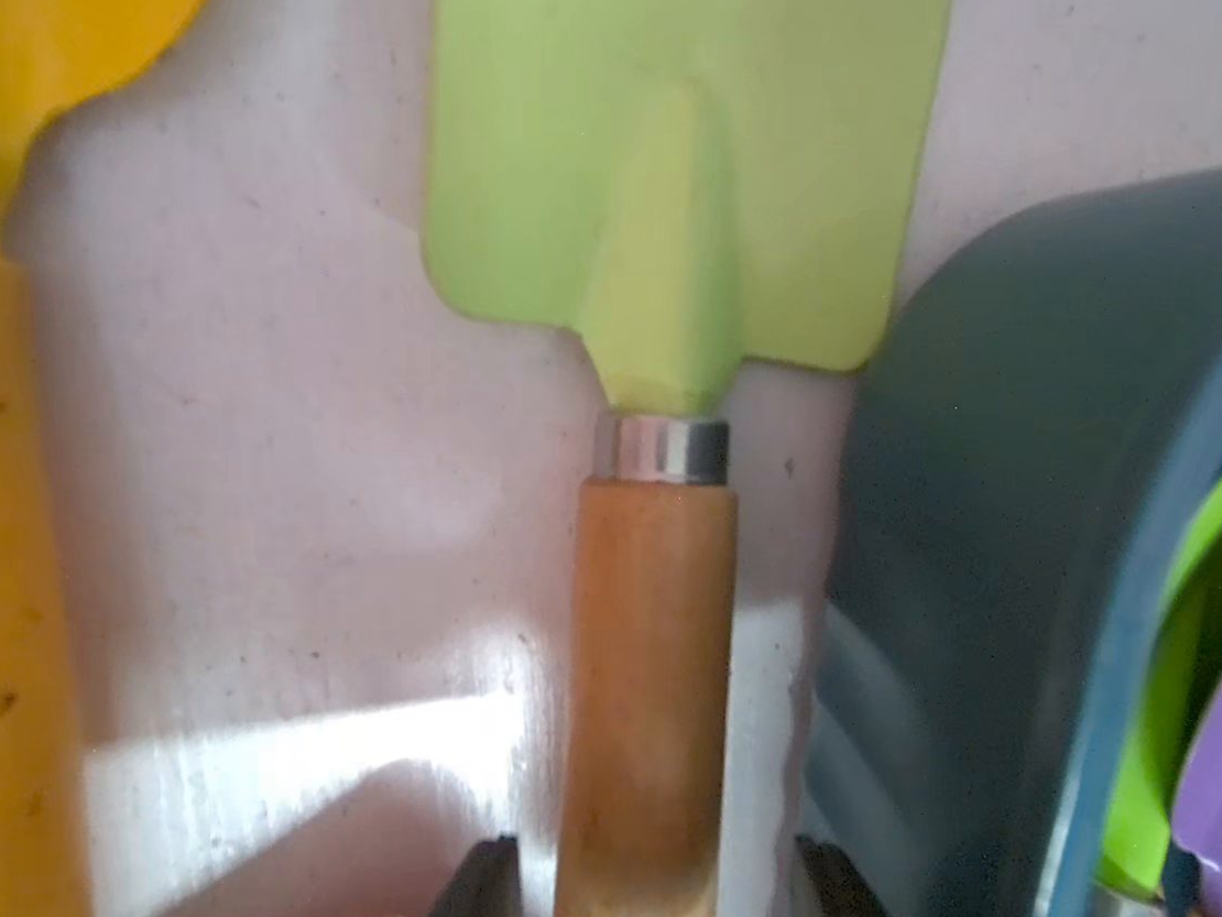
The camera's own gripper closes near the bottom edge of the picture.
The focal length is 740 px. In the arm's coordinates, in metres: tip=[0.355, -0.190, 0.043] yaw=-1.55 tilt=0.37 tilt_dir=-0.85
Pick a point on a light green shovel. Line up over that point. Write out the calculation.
Light green shovel: at (689, 105)
Spot straight below the gripper: (647, 881)
Error right in the picture ≈ 0.014 m
Error up in the picture ≈ 0.093 m
Picture right, in the arm's axes = (cos(yaw), sin(yaw)) = (cos(-1.55), sin(-1.55)) = (0.021, -1.000)
Picture up, in the arm's axes = (-sin(yaw), cos(yaw)) = (1.000, 0.021)
Move = error right × picture right + error up × picture up = 0.014 × (0.021, -1.000) + 0.093 × (1.000, 0.021) = (0.093, -0.012) m
Target = tip + move = (0.355, -0.190) + (0.093, -0.012) = (0.448, -0.202) m
Length of the move = √(0.093² + (-0.012)²) = 0.094 m
Lined up before the move (within 0.02 m)? 0.094 ≥ 0.02, so no
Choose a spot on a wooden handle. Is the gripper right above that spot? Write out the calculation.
Wooden handle: at (648, 687)
Spot straight below the gripper: (647, 881)
Error right in the picture ≈ 0.001 m
Error up in the picture ≈ 0.023 m
Picture right, in the arm's axes = (cos(yaw), sin(yaw)) = (cos(-1.55), sin(-1.55)) = (0.021, -1.000)
Picture up, in the arm's axes = (-sin(yaw), cos(yaw)) = (1.000, 0.021)
Move = error right × picture right + error up × picture up = 0.001 × (0.021, -1.000) + 0.023 × (1.000, 0.021) = (0.023, -0.001) m
Target = tip + move = (0.355, -0.190) + (0.023, -0.001) = (0.378, -0.191) m
Length of the move = √(0.023² + (-0.001)²) = 0.023 m
Lined up (within 0.02 m)? 0.023 ≥ 0.02, so no
